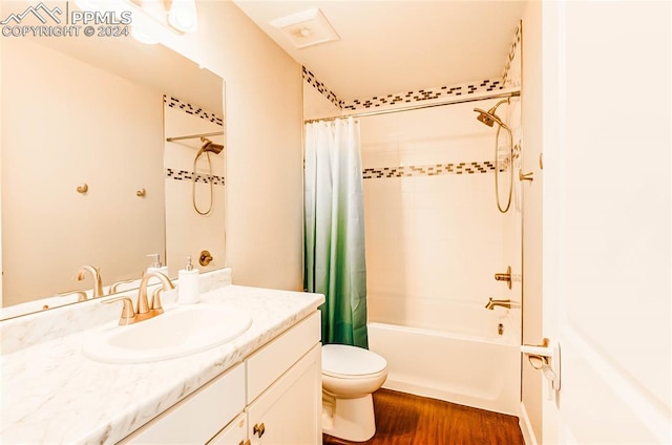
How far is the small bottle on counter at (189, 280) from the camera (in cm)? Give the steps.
Edge pixels: (187, 256), (189, 303)
Physical size: about 18.5 cm
Apparent size = sqrt((189 - 187)^2 + (303 - 256)^2) = 47 px
Focal length: about 300 px
Distance from the camera = focal length * physical size / apparent size = 300 * 18.5 / 47 = 118.1 cm
